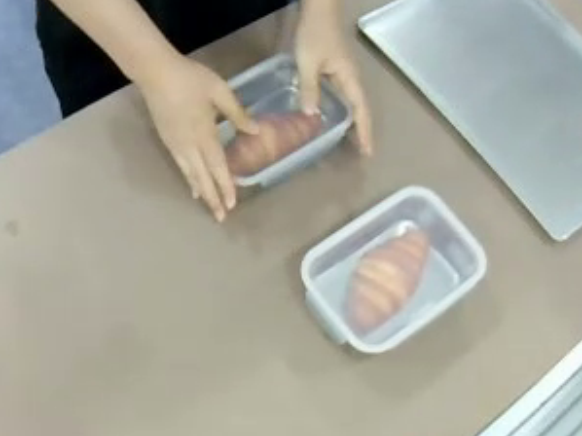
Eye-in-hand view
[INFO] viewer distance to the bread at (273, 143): 0.826 m
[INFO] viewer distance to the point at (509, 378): 0.773 m
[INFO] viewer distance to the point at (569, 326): 0.810 m
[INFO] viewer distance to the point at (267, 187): 0.846 m
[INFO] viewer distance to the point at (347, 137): 0.894 m
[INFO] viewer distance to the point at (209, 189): 0.761 m
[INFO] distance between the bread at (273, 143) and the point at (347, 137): 0.115 m
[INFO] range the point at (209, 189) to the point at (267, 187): 0.105 m
